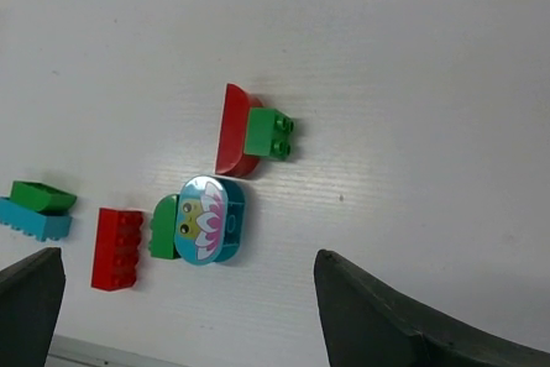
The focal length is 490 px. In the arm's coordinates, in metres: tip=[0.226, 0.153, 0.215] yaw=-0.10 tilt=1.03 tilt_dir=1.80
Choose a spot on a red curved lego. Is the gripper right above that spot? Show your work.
Red curved lego: pixel (235, 162)
Where the gripper would land: (343, 246)
Gap right in the image ≈ -0.063 m
Gap up in the image ≈ 0.057 m
Image right, in the arm's axes = (cos(yaw), sin(yaw)) = (cos(-0.10), sin(-0.10)) = (0.995, -0.100)
Image up, in the arm's axes = (-sin(yaw), cos(yaw)) = (0.100, 0.995)
Move = gap right × image right + gap up × image up = -0.063 × (0.995, -0.100) + 0.057 × (0.100, 0.995) = (-0.057, 0.063) m
New position = tip + move = (0.226, 0.153) + (-0.057, 0.063) = (0.169, 0.216) m
Distance to move = √((-0.057)² + 0.063²) = 0.085 m
Lined up (within 0.02 m)? 0.085 ≥ 0.02, so no
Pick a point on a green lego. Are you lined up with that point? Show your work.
Green lego: pixel (267, 134)
Where the gripper would land: (343, 246)
Gap right in the image ≈ -0.040 m
Gap up in the image ≈ 0.074 m
Image right, in the arm's axes = (cos(yaw), sin(yaw)) = (cos(-0.10), sin(-0.10)) = (0.995, -0.100)
Image up, in the arm's axes = (-sin(yaw), cos(yaw)) = (0.100, 0.995)
Move = gap right × image right + gap up × image up = -0.040 × (0.995, -0.100) + 0.074 × (0.100, 0.995) = (-0.032, 0.078) m
New position = tip + move = (0.226, 0.153) + (-0.032, 0.078) = (0.194, 0.231) m
Distance to move = √((-0.032)² + 0.078²) = 0.084 m
Lined up (within 0.02 m)? 0.084 ≥ 0.02, so no
